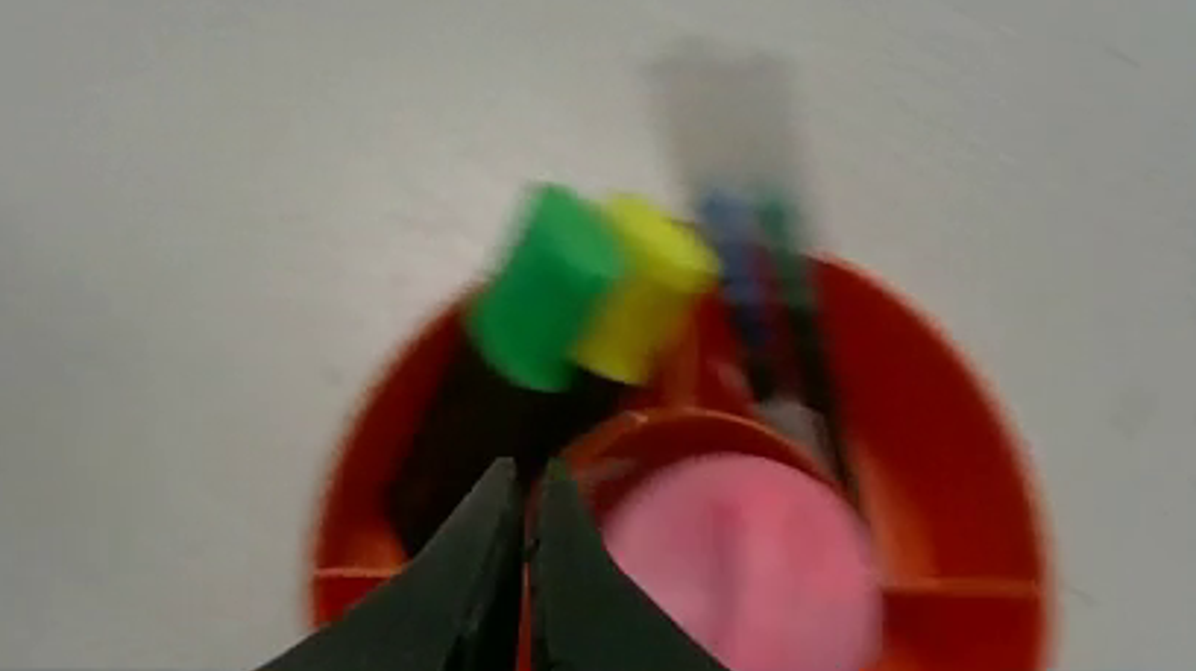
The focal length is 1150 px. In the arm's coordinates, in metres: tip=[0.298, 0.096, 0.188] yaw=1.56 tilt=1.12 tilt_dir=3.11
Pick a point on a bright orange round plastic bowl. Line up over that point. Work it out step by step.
Bright orange round plastic bowl: at (945, 487)
Where the gripper would land: (529, 559)
Gap right in the picture ≈ 0.089 m
Gap up in the picture ≈ 0.012 m
Picture right, in the arm's axes = (cos(yaw), sin(yaw)) = (cos(1.56), sin(1.56)) = (0.011, 1.000)
Picture up, in the arm's axes = (-sin(yaw), cos(yaw)) = (-1.000, 0.011)
Move = gap right × picture right + gap up × picture up = 0.089 × (0.011, 1.000) + 0.012 × (-1.000, 0.011) = (-0.011, 0.089) m
Goal = tip + move = (0.298, 0.096) + (-0.011, 0.089) = (0.287, 0.185) m
Distance to move = √((-0.011)² + 0.089²) = 0.090 m
Already lined up (within 0.02 m)? 0.090 ≥ 0.02, so no
